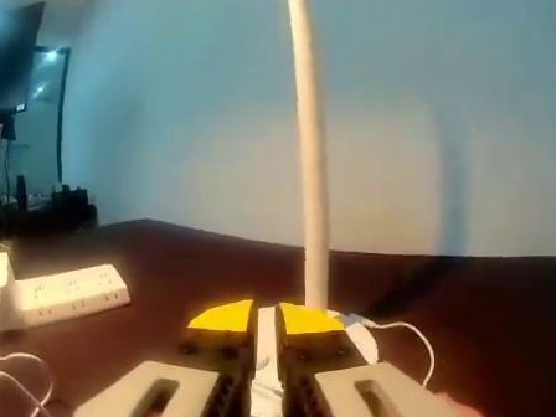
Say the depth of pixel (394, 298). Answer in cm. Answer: 27.8
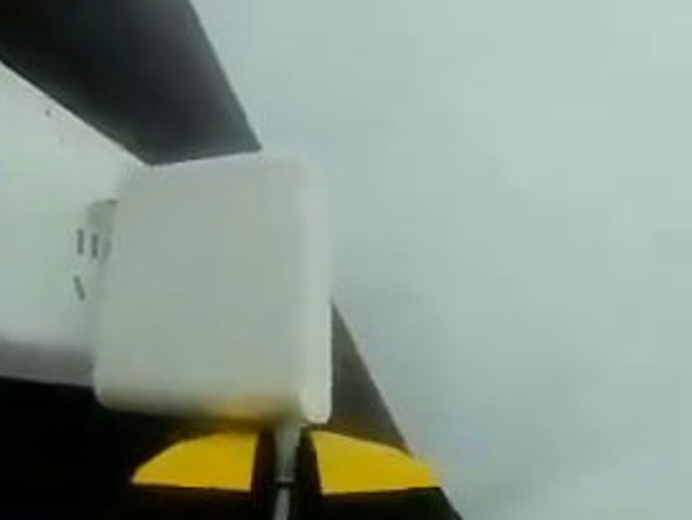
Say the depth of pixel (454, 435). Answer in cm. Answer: 61.1
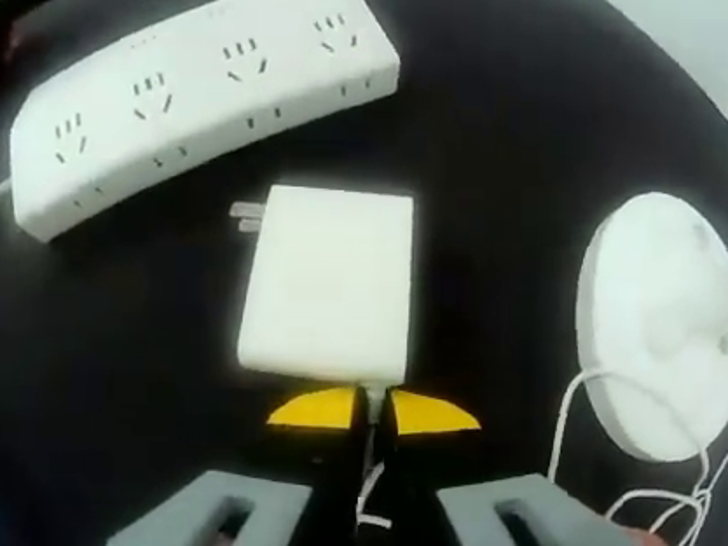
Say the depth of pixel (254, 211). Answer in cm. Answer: 14.7
